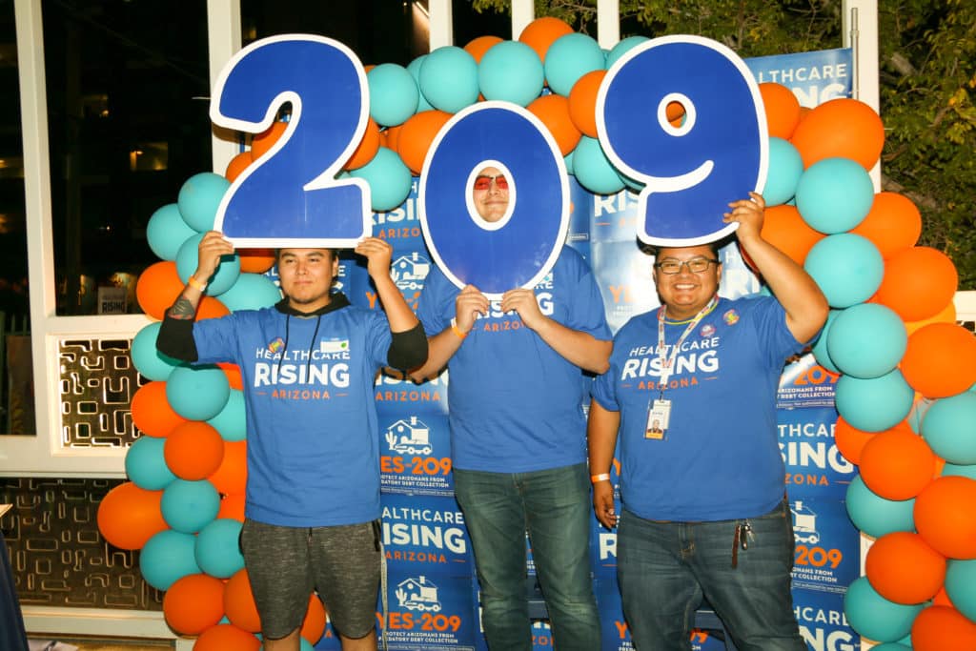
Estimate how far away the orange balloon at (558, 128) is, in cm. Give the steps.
Edges: (538, 97), (576, 146)
Real size: about 23.7 cm
Apparent size = sqrt((576 - 538)^2 + (146 - 97)^2) = 62 px
Focal length: about 690 px
Depth = focal length * real size / apparent size = 690 * 23.7 / 62 = 263.8 cm
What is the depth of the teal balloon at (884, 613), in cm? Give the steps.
Edges: (844, 597), (911, 629)
Real size: about 26.4 cm
Apparent size = sqrt((911 - 844)^2 + (629 - 597)^2) = 74 px
Depth = focal length * real size / apparent size = 690 * 26.4 / 74 = 246.2 cm
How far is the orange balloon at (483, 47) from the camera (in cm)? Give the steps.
Edges: (474, 59), (500, 37)
Real size: about 14.0 cm
Apparent size = sqrt((500 - 474)^2 + (59 - 37)^2) = 34 px
Depth = focal length * real size / apparent size = 690 * 14.0 / 34 = 284.1 cm
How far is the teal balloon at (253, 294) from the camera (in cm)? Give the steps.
Edges: (218, 297), (281, 293)
Real size: about 26.2 cm
Apparent size = sqrt((281 - 218)^2 + (297 - 293)^2) = 63 px
Depth = focal length * real size / apparent size = 690 * 26.2 / 63 = 287.0 cm
